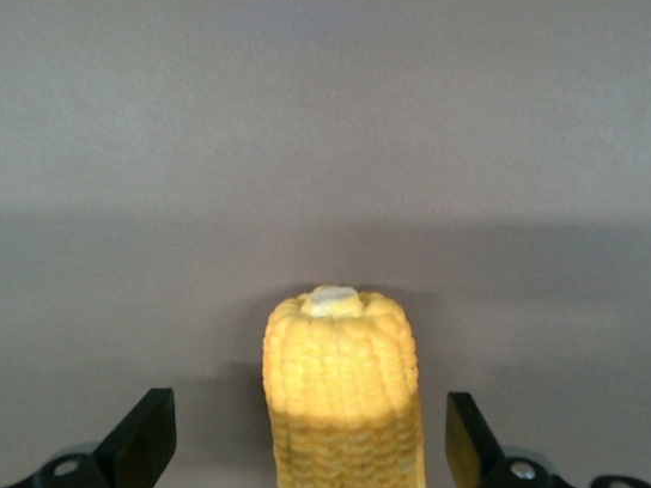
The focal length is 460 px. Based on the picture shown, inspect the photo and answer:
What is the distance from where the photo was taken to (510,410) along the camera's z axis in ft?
0.59

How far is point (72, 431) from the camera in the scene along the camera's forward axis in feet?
0.63

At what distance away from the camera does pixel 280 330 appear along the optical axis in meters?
0.14

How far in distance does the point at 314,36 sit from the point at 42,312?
0.486 ft

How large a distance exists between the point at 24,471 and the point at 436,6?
243 mm

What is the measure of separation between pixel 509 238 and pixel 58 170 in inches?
6.75

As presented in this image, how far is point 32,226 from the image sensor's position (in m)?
0.18

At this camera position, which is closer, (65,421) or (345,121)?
(345,121)

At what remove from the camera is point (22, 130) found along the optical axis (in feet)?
0.57

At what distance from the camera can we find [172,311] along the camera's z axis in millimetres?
182

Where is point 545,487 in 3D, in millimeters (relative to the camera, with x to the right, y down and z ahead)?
(47, 52, 98)

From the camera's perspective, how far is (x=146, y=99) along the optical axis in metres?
0.17

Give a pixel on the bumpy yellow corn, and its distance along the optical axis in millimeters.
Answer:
(342, 412), 138 millimeters

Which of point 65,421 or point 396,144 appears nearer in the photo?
point 396,144

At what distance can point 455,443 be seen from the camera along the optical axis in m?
0.14

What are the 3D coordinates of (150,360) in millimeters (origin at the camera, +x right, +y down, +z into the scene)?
(-69, 46, 185)
